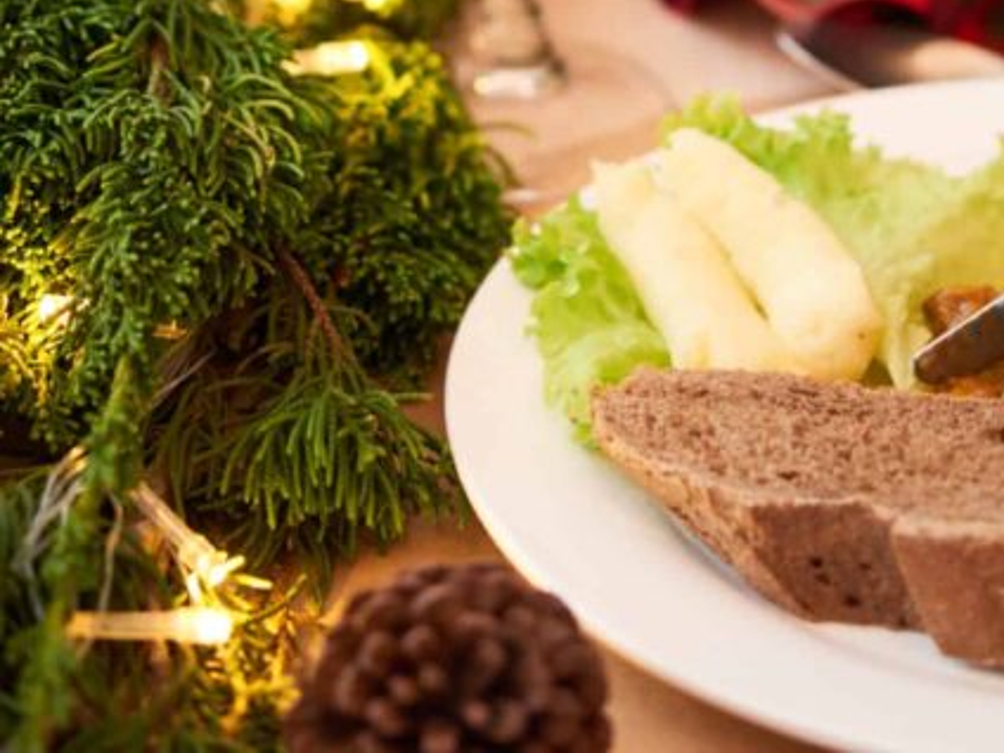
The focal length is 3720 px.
(1) distance camera the pine cone at (x=453, y=671)
(A) 1070 mm
(B) 1928 mm
(C) 594 mm
Solution: C
(2) The pine cone at (x=453, y=671) is how far from the spot at pixel (x=533, y=98)?
(A) 516 mm
(B) 120 mm
(C) 58 mm
(D) 249 mm
Solution: D
(3) I want to know how far the spot at pixel (x=103, y=299) is from the camera.
(A) 657 mm
(B) 305 mm
(C) 1417 mm
Solution: A
(4) Please report the distance between the lens and the spot at pixel (x=211, y=384).
(A) 1385 mm
(B) 691 mm
Solution: B
(5) Camera-to-spot at pixel (x=176, y=200) range?
(A) 674 mm
(B) 1096 mm
Solution: A
(6) The spot at pixel (x=103, y=299) from the spot at pixel (x=176, y=200), distance?
(A) 12 mm
(B) 26 mm
Solution: B
(7) How far is the spot at pixel (x=533, y=98) from where the picture was taken?
(A) 1465 mm
(B) 830 mm
(C) 470 mm
Solution: B
